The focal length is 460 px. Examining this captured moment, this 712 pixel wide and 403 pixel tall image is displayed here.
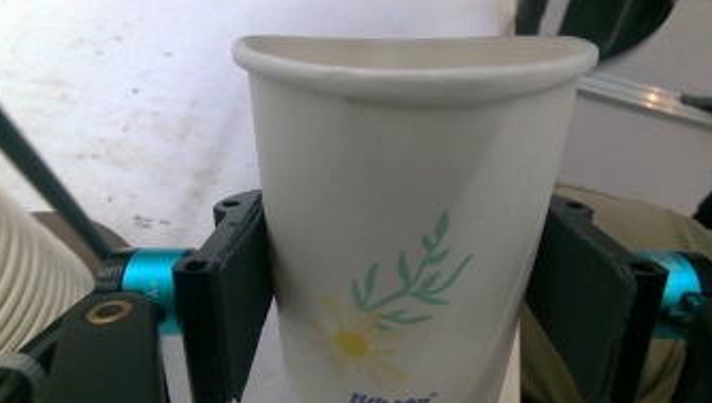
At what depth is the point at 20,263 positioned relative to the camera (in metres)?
0.128

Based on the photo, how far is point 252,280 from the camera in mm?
89

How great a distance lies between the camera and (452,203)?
70 millimetres

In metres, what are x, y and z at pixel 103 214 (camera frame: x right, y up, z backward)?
(-0.116, -0.006, -0.211)

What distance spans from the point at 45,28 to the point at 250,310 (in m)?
0.271

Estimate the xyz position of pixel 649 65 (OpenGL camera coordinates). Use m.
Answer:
(0.770, 0.358, -1.221)

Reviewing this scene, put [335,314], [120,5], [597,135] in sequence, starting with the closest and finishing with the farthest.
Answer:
[335,314], [120,5], [597,135]

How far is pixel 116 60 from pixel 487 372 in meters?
0.260

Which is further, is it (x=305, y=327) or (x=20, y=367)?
(x=305, y=327)

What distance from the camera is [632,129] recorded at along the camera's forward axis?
1095 millimetres

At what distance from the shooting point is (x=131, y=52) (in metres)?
0.266

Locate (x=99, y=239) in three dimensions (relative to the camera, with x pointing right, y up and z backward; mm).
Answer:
(-88, -13, -158)

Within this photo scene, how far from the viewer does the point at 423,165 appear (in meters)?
0.067

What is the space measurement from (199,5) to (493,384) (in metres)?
0.284

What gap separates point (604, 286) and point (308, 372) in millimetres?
59

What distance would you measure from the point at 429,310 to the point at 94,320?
53 mm

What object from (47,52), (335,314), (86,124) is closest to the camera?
(335,314)

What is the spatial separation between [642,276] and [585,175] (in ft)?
3.427

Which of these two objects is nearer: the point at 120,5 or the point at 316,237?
the point at 316,237

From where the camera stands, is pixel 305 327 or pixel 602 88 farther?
pixel 602 88

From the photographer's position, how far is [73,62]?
258mm

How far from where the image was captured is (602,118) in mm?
1100

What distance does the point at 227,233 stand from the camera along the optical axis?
0.086 metres
